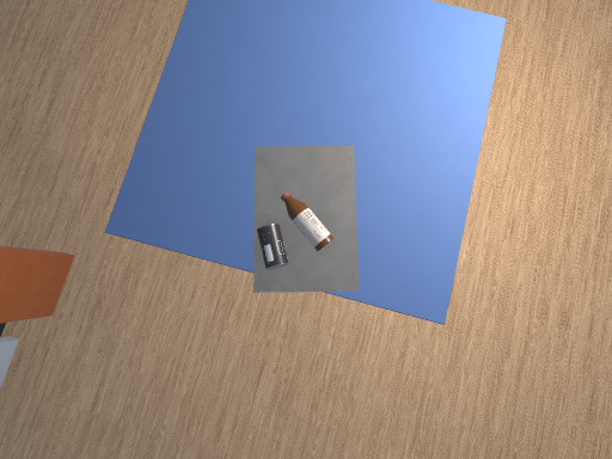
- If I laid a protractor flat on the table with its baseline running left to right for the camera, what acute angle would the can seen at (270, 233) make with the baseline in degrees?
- 76 deg
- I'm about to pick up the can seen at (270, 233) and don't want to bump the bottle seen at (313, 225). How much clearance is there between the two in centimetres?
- 3.6 cm
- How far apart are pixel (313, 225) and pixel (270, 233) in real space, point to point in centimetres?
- 12.2 cm
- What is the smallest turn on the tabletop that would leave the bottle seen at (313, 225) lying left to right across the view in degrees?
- 51 deg
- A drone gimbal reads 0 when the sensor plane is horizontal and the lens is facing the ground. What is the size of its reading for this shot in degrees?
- 8 deg
